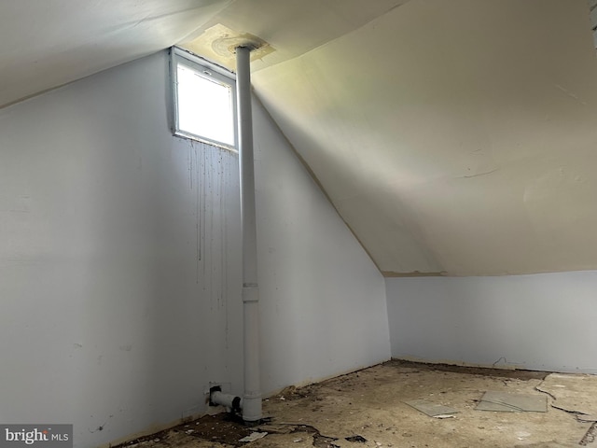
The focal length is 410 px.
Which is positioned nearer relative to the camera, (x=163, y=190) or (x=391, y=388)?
(x=163, y=190)

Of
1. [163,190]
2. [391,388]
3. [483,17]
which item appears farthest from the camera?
[391,388]

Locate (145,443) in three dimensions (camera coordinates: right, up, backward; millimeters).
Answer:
(-911, -1312, -2439)

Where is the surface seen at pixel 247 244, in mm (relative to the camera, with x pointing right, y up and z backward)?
(-358, -141, -2875)

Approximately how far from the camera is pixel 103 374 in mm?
2389

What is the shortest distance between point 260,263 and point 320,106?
4.63 ft

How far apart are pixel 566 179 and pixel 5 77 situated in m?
3.46

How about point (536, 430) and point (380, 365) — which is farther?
point (380, 365)

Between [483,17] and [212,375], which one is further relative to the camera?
[212,375]

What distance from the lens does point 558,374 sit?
3.70 metres

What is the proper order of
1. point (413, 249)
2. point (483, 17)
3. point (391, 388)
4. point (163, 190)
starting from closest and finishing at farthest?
point (483, 17), point (163, 190), point (391, 388), point (413, 249)

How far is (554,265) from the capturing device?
3768 millimetres

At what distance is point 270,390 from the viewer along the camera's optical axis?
11.1ft

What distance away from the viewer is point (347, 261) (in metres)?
4.47

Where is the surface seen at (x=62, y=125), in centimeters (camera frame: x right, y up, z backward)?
(-137, 57, -236)

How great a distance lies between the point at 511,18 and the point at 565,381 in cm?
296

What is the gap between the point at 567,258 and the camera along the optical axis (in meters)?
3.63

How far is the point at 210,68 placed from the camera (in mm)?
3344

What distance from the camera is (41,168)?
7.39ft

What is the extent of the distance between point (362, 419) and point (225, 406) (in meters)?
0.96

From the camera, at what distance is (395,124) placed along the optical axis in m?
3.23

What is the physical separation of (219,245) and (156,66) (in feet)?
4.53

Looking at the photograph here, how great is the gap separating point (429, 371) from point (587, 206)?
2.12 m
